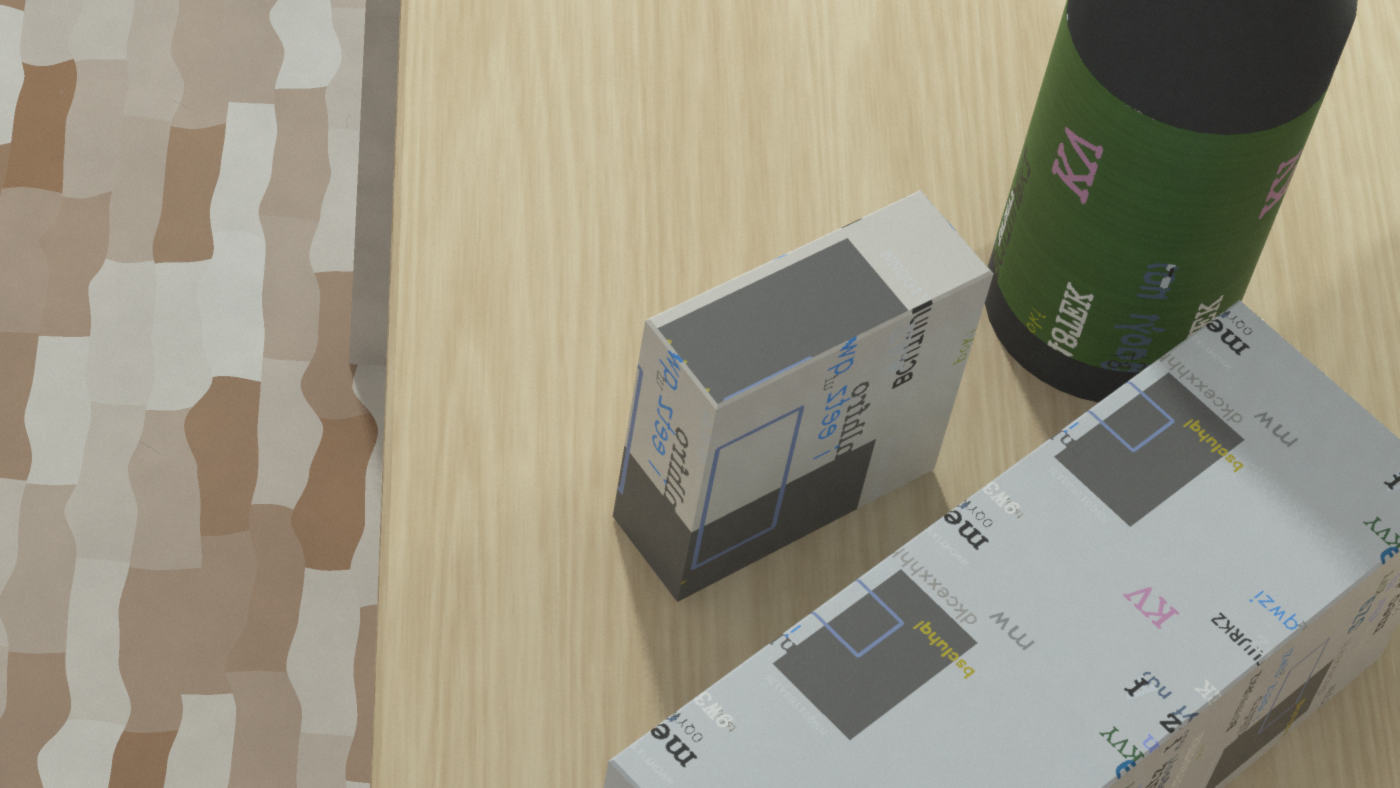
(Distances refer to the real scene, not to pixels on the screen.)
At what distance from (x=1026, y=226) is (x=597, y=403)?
0.120 m

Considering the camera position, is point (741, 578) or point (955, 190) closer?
point (741, 578)

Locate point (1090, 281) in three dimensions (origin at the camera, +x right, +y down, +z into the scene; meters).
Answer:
(0.100, -0.029, 0.841)

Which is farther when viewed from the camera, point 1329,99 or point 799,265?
point 1329,99

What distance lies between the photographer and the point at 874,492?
2.774 ft

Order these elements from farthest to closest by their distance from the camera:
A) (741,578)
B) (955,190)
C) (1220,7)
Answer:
(955,190) → (741,578) → (1220,7)

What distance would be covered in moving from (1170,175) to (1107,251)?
3.5 cm

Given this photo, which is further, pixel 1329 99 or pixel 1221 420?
pixel 1329 99

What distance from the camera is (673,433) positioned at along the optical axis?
0.783 meters

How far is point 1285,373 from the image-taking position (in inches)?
31.26

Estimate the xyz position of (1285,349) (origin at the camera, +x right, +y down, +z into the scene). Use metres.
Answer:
(0.142, -0.011, 0.798)

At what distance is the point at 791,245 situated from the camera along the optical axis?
2.942 ft

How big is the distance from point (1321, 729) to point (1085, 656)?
112 millimetres

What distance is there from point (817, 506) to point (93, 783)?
815mm

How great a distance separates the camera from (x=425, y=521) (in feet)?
2.725

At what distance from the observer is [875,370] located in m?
0.792

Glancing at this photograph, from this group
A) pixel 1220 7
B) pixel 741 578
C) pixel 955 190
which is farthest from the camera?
pixel 955 190

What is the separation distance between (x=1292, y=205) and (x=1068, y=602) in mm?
220

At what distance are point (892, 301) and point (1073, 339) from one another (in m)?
0.095

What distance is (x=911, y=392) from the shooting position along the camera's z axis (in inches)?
32.02

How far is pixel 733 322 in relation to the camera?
2.532ft

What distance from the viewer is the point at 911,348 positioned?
31.28 inches

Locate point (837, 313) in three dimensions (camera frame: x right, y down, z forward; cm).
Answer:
(3.2, -1.9, 77.7)
